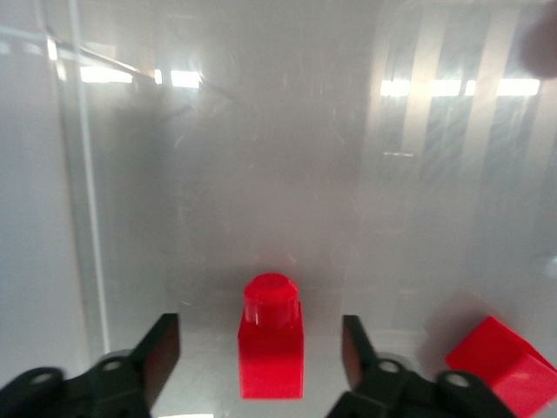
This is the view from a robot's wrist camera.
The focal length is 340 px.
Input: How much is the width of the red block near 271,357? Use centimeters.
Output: Somewhere near 2.9 cm.
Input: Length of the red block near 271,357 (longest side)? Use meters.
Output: It's about 0.056 m long.
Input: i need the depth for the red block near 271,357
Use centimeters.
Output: Roughly 14.7 cm.
